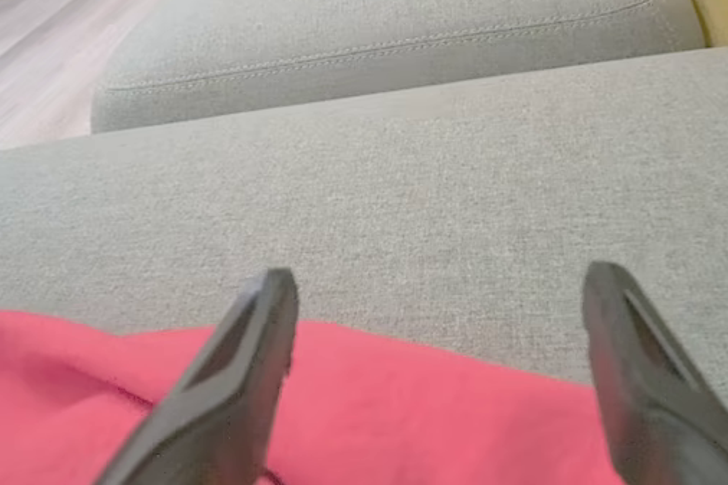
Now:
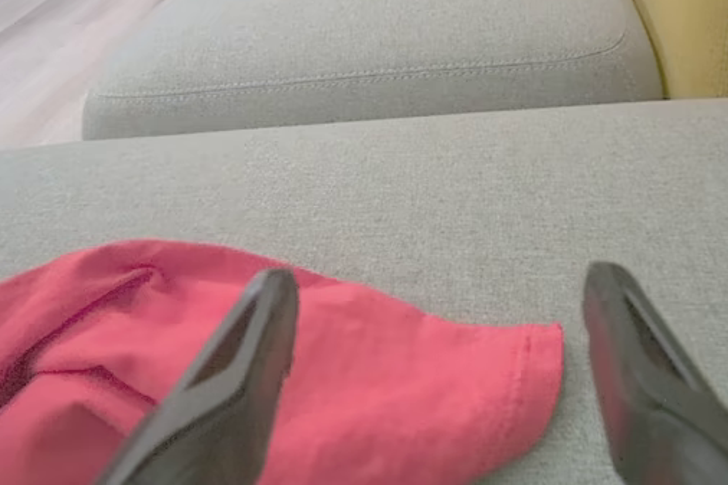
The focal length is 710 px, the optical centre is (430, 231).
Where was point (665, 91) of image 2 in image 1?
[709, 41]
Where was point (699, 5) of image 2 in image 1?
out of view
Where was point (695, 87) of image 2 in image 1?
out of view
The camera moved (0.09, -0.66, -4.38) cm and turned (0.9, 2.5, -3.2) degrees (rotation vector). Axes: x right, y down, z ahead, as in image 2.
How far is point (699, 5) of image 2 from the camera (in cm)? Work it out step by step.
Same point in image 1: out of view, so can't triangulate
Depth ≈ 57.1 cm
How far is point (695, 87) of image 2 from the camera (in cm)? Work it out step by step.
Same point in image 1: out of view, so can't triangulate
Depth ≈ 60.0 cm
